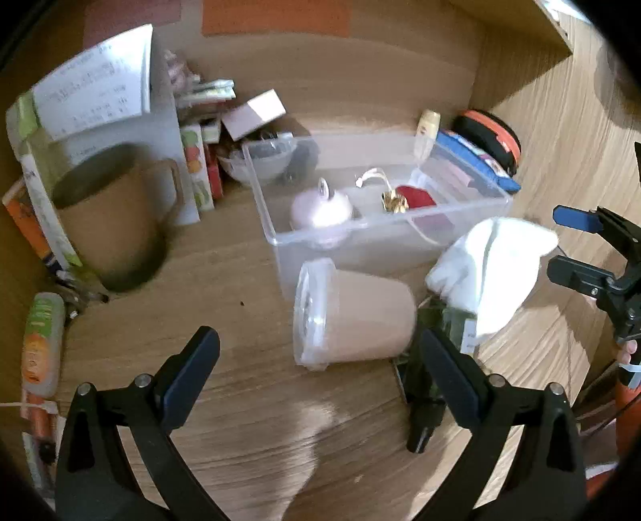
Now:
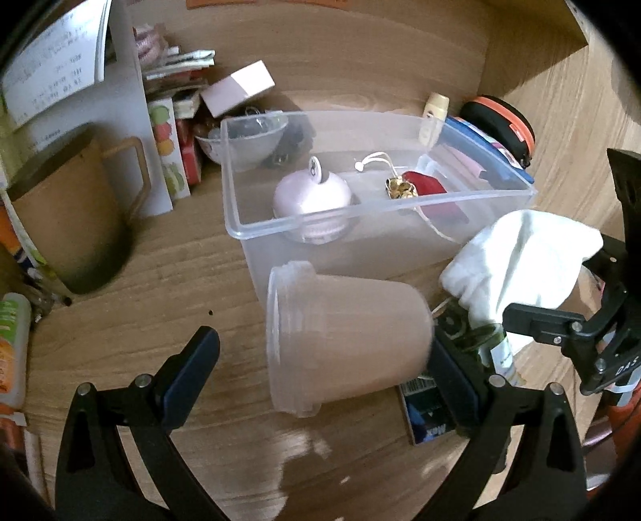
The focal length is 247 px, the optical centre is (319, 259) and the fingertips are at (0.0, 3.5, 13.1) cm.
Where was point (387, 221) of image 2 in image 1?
[382, 230]
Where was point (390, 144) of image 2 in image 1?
[386, 159]
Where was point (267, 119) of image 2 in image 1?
[280, 142]
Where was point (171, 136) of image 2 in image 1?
[199, 157]
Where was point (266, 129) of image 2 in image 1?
[279, 151]
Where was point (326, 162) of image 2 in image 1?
[331, 179]
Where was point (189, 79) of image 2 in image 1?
[214, 109]
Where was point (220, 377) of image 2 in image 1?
[252, 353]
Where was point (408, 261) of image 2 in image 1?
[400, 262]
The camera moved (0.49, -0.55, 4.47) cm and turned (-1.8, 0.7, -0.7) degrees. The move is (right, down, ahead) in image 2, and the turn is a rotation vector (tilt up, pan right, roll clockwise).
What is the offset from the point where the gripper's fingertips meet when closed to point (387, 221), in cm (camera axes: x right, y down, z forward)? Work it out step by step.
In image 1: (382, 230)
Lens distortion: small
Corrected for the turn = (382, 230) rotated by (1.8, -0.7, 0.7) degrees = (379, 223)
Parallax in x = 379 - 387 = -8 px, too small to triangulate
Estimated depth ≈ 12.0 cm
Right of the camera = (x - centre x) · depth / focal length = (387 - 319) · 12.0 / 247 = 3.3 cm
Down from the camera = (y - centre y) · depth / focal length = (221 - 259) · 12.0 / 247 = -1.8 cm
From the fingertips = (right, down, depth) - fingertips = (3.3, -1.8, 12.0) - (0.0, 3.5, 13.1) = (3.3, -5.3, -1.1) cm
Is that point where the fingertips would close? no
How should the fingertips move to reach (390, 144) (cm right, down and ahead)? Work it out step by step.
In image 1: (386, 159)
Lens distortion: too large to triangulate
Estimated depth ≈ 26.3 cm
Right of the camera ≈ 8.4 cm
Down from the camera ≈ -13.8 cm
From the fingertips = (right, down, depth) - fingertips = (8.4, -13.8, 26.3) - (0.0, 3.5, 13.1) = (8.4, -17.3, 13.2) cm
Is that point where the fingertips would close? no
